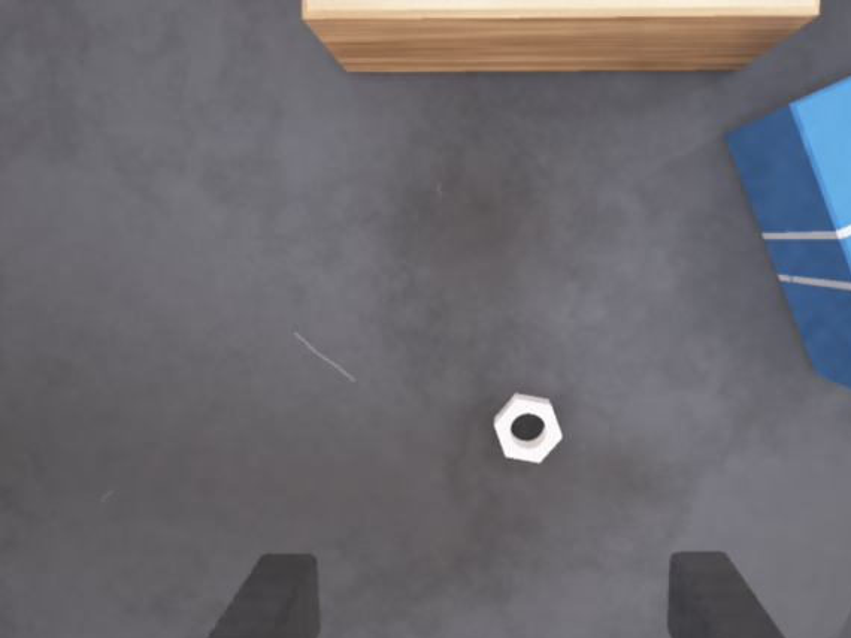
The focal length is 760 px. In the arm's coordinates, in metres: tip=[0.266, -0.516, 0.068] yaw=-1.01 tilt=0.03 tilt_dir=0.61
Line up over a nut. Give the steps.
Nut: at (527, 447)
Spot straight below the gripper: (492, 460)
Gap right in the image ≈ 0.010 m
Gap up in the image ≈ 0.007 m
Image right, in the arm's axes = (cos(yaw), sin(yaw)) = (cos(-1.01), sin(-1.01)) = (0.532, -0.847)
Image up, in the arm's axes = (-sin(yaw), cos(yaw)) = (0.847, 0.532)
Move = gap right × image right + gap up × image up = 0.010 × (0.532, -0.847) + 0.007 × (0.847, 0.532) = (0.011, -0.005) m
Goal = tip + move = (0.266, -0.516) + (0.011, -0.005) = (0.277, -0.521) m
Length of the move = √(0.011² + (-0.005)²) = 0.012 m
Lined up before moving (within 0.02 m)? 0.012 < 0.02, so yes
